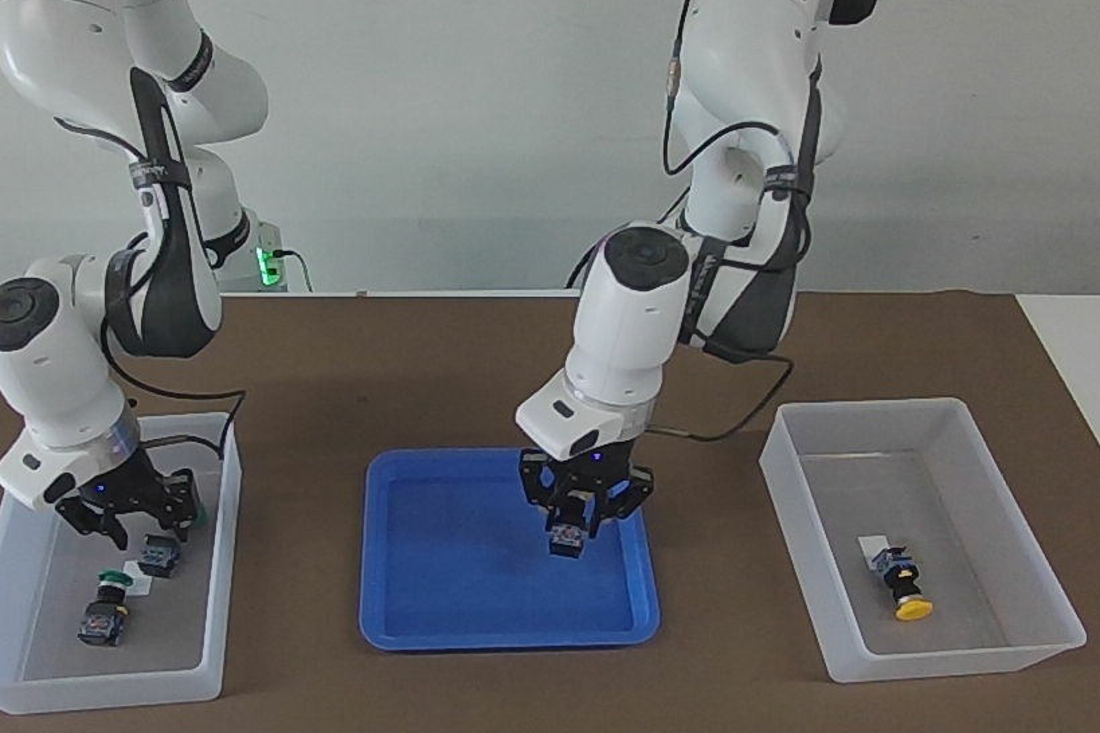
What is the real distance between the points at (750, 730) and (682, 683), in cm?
8.1
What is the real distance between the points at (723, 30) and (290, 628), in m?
0.738
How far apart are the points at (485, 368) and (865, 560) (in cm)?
54.5
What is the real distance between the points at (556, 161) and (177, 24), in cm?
98.0
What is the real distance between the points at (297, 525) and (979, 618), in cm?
80.9
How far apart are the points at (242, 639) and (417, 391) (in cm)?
40.8
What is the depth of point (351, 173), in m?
1.791
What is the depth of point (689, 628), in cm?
93.6
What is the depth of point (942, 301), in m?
1.250
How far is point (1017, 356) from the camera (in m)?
1.198
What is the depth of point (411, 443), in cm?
108.3
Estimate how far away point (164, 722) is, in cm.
86.0
